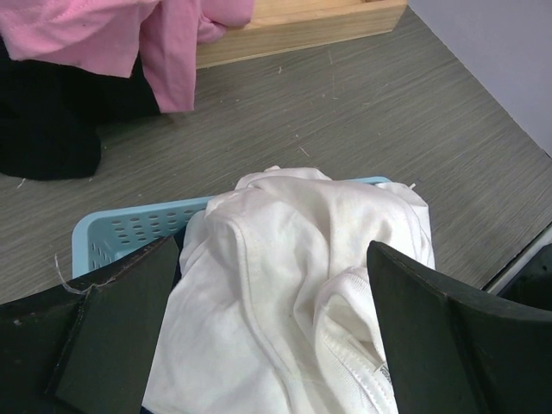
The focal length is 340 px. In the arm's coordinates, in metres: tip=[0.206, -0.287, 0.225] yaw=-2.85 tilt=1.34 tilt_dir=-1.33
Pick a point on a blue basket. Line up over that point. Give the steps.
Blue basket: pixel (108, 235)
Spot straight below the gripper: (249, 277)
Offset right in the picture ≈ -0.108 m
Offset up in the picture ≈ 0.057 m
Picture right, in the arm's axes = (cos(yaw), sin(yaw)) = (cos(-2.85), sin(-2.85)) = (-0.958, -0.287)
Picture up, in the arm's axes = (-sin(yaw), cos(yaw)) = (0.287, -0.958)
Move = offset right × picture right + offset up × picture up = -0.108 × (-0.958, -0.287) + 0.057 × (0.287, -0.958) = (0.120, -0.024) m
Target = tip + move = (0.206, -0.287) + (0.120, -0.024) = (0.326, -0.311) m
Length of the move = √(0.120² + (-0.024)²) = 0.122 m
Already lined up (within 0.02 m)? 0.122 ≥ 0.02, so no
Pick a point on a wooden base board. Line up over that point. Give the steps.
Wooden base board: pixel (286, 25)
Spot straight below the gripper: (249, 277)
Offset right in the picture ≈ 0.052 m
Offset up in the picture ≈ 0.374 m
Picture right, in the arm's axes = (cos(yaw), sin(yaw)) = (cos(-2.85), sin(-2.85)) = (-0.958, -0.287)
Picture up, in the arm's axes = (-sin(yaw), cos(yaw)) = (0.287, -0.958)
Move = offset right × picture right + offset up × picture up = 0.052 × (-0.958, -0.287) + 0.374 × (0.287, -0.958) = (0.058, -0.373) m
Target = tip + move = (0.206, -0.287) + (0.058, -0.373) = (0.264, -0.660) m
Length of the move = √(0.058² + (-0.373)²) = 0.377 m
Already lined up (within 0.02 m)? 0.377 ≥ 0.02, so no
